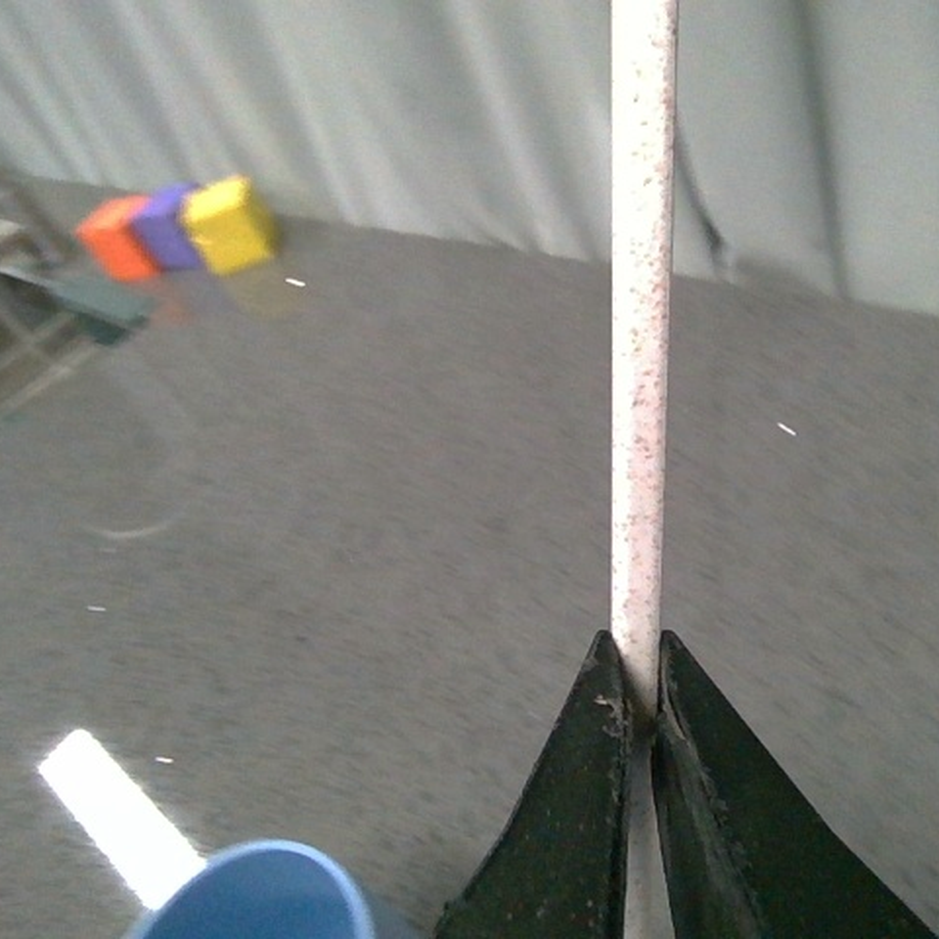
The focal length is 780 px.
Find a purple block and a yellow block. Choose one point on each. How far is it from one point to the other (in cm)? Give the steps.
Purple block: at (155, 223), depth ≈ 77.3 cm
Yellow block: at (229, 225), depth ≈ 74.5 cm
Offset in the image plane ≈ 8.7 cm
Depth offset = 77.3 - 74.5 = 2.8 cm
Distance = √(offset in the image plane² + depth offset²) = √(8.7² + 2.8²) = 9.1 cm
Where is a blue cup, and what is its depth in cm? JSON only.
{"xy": [261, 889], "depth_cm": 22.0}
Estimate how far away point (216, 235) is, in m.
0.75
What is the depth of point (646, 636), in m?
0.09
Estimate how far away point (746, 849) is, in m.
0.07
